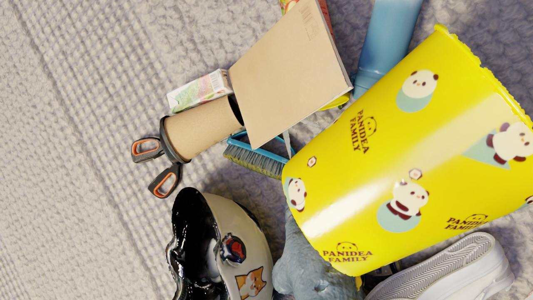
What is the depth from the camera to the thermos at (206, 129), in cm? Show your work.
Edges: (162, 147), (242, 119)
Physical span parallel to the image plane ≈ 14.9 cm
Apparent span = √((242 − 162)² + (147 − 119)²) = 85 px
Focal length ≈ 380 px
Distance = focal length × physical span / apparent span = 380 × 14.9 / 85 = 66.6 cm
